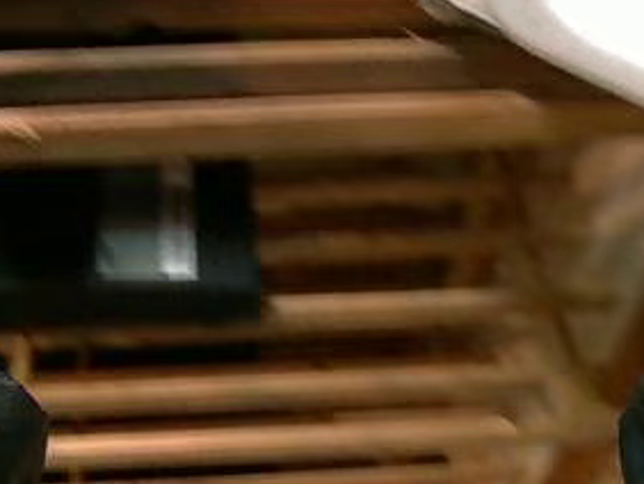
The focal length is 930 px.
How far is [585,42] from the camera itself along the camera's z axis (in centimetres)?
19.0

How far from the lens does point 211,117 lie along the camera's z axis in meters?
0.29

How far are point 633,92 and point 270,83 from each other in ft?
0.48

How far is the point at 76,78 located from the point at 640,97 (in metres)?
0.18

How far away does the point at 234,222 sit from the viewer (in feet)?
1.44

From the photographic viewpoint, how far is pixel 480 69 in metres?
0.30

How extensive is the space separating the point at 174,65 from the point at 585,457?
1.052ft

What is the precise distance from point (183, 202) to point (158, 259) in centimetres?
3.6

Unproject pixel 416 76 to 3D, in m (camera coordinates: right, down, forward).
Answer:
(0.030, -0.053, 0.307)

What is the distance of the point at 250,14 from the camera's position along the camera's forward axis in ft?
1.12

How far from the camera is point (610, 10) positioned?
0.19m

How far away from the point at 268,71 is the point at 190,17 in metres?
0.05

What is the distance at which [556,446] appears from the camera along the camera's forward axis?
19.46 inches

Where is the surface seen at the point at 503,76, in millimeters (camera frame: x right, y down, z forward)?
(57, -52, 303)

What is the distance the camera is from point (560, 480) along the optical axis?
519mm

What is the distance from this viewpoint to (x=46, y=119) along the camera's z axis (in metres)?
0.29

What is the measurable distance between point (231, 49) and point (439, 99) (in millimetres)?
71

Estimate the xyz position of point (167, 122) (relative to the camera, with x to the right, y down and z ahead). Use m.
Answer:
(-0.049, -0.037, 0.291)
